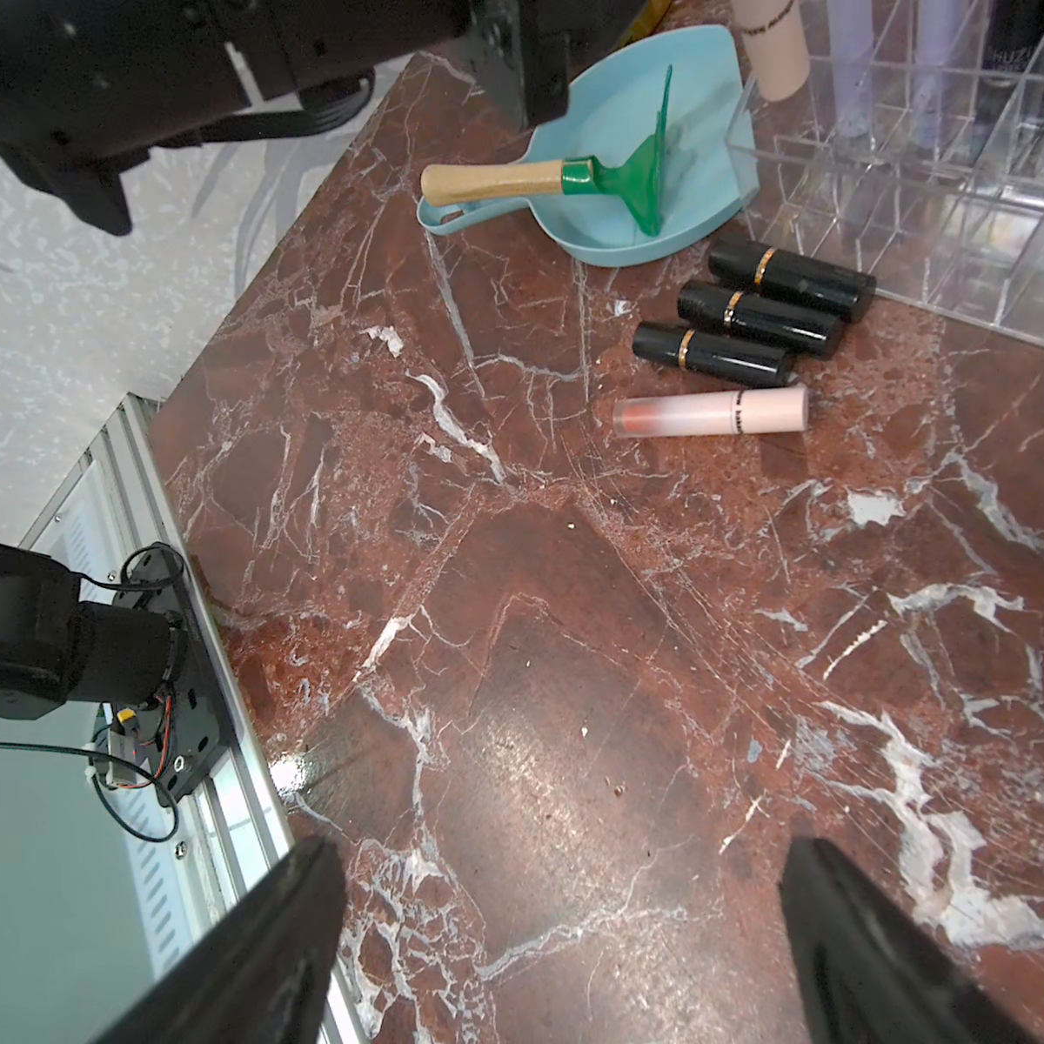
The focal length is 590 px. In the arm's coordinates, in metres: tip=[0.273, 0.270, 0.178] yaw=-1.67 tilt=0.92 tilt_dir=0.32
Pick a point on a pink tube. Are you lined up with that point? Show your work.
Pink tube: at (755, 411)
Spot straight below the gripper: (761, 801)
Error right in the picture ≈ 0.018 m
Error up in the picture ≈ 0.153 m
Picture right, in the arm's axes = (cos(yaw), sin(yaw)) = (cos(-1.67), sin(-1.67)) = (-0.099, -0.995)
Picture up, in the arm's axes = (-sin(yaw), cos(yaw)) = (0.995, -0.099)
Move = error right × picture right + error up × picture up = 0.018 × (-0.099, -0.995) + 0.153 × (0.995, -0.099) = (0.150, -0.033) m
Target = tip + move = (0.273, 0.270) + (0.150, -0.033) = (0.423, 0.237) m
Distance to move = √(0.150² + (-0.033)²) = 0.154 m
Lined up (within 0.02 m)? 0.154 ≥ 0.02, so no
